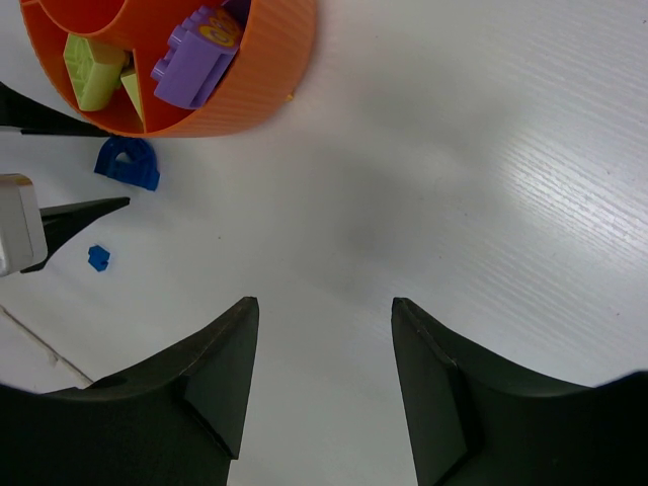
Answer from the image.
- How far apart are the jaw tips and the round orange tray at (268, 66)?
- Around 131 mm, I'd say.
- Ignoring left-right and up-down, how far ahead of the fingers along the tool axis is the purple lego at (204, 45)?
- Estimated 83 mm.
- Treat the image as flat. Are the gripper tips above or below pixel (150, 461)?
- In the image, the gripper tips are above pixel (150, 461).
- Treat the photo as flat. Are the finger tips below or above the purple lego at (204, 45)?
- The finger tips appear below the purple lego at (204, 45) in the photo.
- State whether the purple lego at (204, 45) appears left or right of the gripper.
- That's left.
